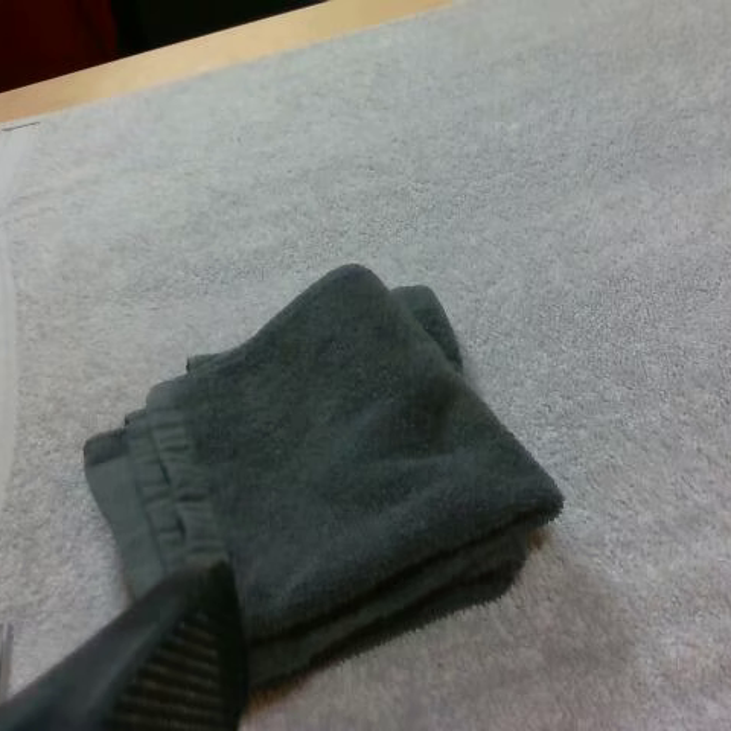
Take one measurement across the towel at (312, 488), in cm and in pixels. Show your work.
True span ≈ 13.1 cm
Edges: (229, 351), (399, 629)
Span in pixels = √((399 − 229)² + (629 − 351)²) = 326 px
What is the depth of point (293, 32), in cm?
65.2
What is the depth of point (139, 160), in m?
0.57
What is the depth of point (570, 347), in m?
0.42
